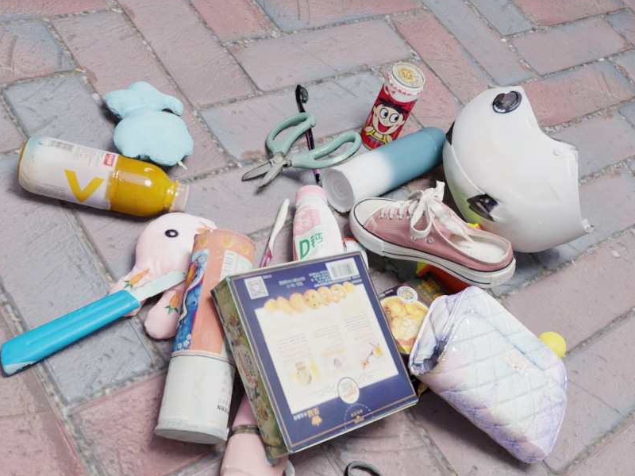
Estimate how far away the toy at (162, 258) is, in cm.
82.9
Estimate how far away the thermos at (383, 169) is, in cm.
103.9
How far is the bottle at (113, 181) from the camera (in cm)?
85.7
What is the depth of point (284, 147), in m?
0.993
